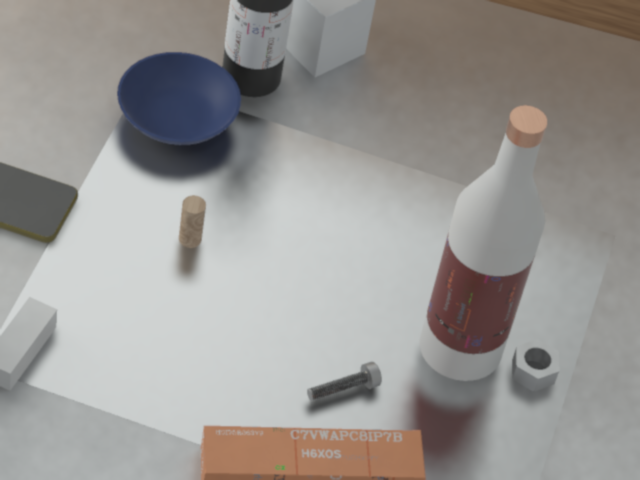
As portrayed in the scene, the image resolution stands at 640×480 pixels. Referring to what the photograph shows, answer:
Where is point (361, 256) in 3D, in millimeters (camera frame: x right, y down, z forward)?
(39, 15, 1876)

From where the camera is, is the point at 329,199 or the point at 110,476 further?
the point at 329,199

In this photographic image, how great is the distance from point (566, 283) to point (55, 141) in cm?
50.2

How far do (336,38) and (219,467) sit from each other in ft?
1.69

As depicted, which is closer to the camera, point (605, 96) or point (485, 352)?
point (485, 352)

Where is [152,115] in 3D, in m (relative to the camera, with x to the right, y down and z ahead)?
(-0.162, -0.120, 1.952)

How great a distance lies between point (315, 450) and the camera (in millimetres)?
1689

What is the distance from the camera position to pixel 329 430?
170.4 cm

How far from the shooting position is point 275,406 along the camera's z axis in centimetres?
175.5

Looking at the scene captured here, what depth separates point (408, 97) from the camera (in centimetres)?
201.7

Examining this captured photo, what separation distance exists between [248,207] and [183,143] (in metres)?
0.09

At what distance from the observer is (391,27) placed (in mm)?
2078

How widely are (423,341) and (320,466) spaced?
0.18 meters

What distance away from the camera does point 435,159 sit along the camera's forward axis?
196.7 cm

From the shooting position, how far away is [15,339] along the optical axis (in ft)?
5.69

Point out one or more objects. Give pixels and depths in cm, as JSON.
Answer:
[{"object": "bowl", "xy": [178, 97], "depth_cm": 197.1}, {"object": "bottle", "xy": [487, 258], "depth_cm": 166.9}]

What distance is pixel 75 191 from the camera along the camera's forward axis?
187.3 centimetres

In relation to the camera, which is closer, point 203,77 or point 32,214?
point 32,214
